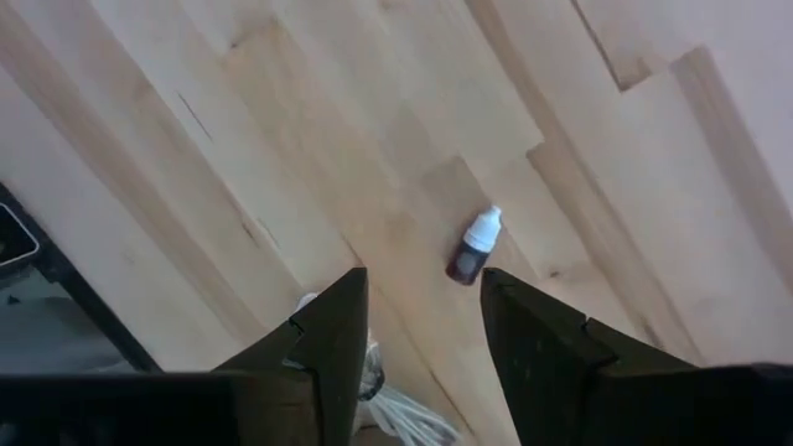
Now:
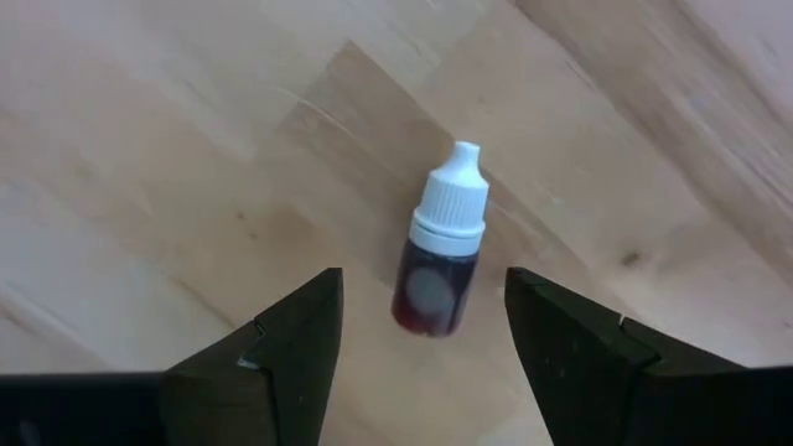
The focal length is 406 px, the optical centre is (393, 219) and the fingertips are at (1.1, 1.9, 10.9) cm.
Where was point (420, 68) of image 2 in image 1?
[485, 172]
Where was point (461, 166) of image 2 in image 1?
[492, 216]
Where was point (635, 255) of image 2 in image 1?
[556, 273]
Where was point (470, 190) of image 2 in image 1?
[493, 226]
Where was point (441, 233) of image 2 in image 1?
[478, 240]
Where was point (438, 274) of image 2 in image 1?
[472, 256]
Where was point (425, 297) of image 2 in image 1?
[464, 266]
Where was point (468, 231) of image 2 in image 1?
[489, 242]
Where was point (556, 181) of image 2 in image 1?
[529, 231]
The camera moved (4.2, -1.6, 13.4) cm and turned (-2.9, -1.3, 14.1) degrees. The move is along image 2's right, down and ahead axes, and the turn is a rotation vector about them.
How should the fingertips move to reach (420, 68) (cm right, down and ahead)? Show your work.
In image 1: (485, 172)
Lens distortion: small
Corrected for the turn = (485, 172) rotated by (2.9, 1.3, -14.1) degrees = (478, 128)
Disparity in y = 128 - 68 = 60 px
Pixels from centre = 128 - 219 = -91 px
Depth = (focal length * move down - pixels from centre * move ahead) / disparity = (406 * (-1.6) - (-91) * 13.4) / 60 = (-649.6 - (-1219.4)) / 60 = 569.8 / 60 = 9.5 cm
Right of the camera = (x - centre x) * depth / focal length = (420 - 393) * 9.5 / 406 = 0.6 cm
Down from the camera = (y - centre y) * depth / focal length = (68 - 219) * 9.5 / 406 = -3.5 cm
Offset = (right, down, depth) - fingertips = (0.6, -3.5, 9.5) - (1.1, 1.9, 10.9) = (-0.5, -5.4, -1.4) cm
Would closing now pinch that exact spot? no
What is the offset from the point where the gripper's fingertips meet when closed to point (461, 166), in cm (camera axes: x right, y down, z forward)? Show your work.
In image 1: (492, 216)
Lens distortion: small
Corrected for the turn = (492, 216) rotated by (2.9, 1.3, -14.1) degrees = (496, 170)
Disparity in x = 496 - 461 = 35 px
Pixels from centre = 496 - 393 = 103 px
Depth = (focal length * move right - pixels from centre * move ahead) / disparity = (406 * 4.2 - 103 * 13.4) / 35 = (1705.2 - 1380.2) / 35 = 325 / 35 = 9.3 cm
Right of the camera = (x - centre x) * depth / focal length = (461 - 393) * 9.3 / 406 = 1.6 cm
Down from the camera = (y - centre y) * depth / focal length = (166 - 219) * 9.3 / 406 = -1.2 cm
Offset = (right, down, depth) - fingertips = (1.6, -1.2, 9.3) - (1.1, 1.9, 10.9) = (0.5, -3.1, -1.6) cm
Would closing now pinch that exact spot? no
